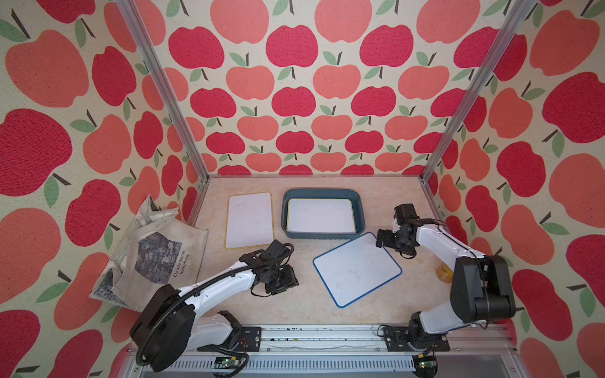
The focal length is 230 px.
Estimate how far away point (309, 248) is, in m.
0.970
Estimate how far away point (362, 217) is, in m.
0.987
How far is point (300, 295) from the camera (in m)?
0.856
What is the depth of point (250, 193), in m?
1.165
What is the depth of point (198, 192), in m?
1.231
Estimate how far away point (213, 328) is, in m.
0.572
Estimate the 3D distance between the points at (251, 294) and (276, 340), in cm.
20.6
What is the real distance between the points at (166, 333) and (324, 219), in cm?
73.5
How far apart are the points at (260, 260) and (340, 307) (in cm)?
37.7
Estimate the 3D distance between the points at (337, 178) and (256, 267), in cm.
75.4
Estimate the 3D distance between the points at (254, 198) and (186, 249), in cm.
37.1
